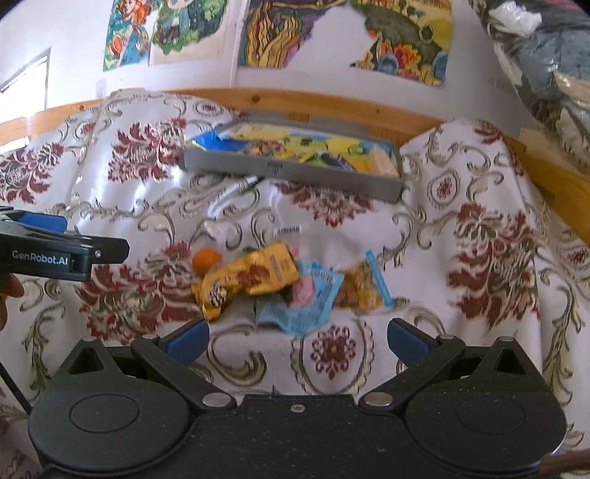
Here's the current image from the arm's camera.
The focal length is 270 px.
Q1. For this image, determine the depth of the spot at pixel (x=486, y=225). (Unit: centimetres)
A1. About 26.1 centimetres.

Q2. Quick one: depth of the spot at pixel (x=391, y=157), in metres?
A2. Roughly 0.531 metres.

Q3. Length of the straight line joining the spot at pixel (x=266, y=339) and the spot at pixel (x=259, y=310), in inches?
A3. Looks like 1.2 inches.

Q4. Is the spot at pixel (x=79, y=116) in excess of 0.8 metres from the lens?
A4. no

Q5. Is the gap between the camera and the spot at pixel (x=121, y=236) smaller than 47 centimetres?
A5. yes

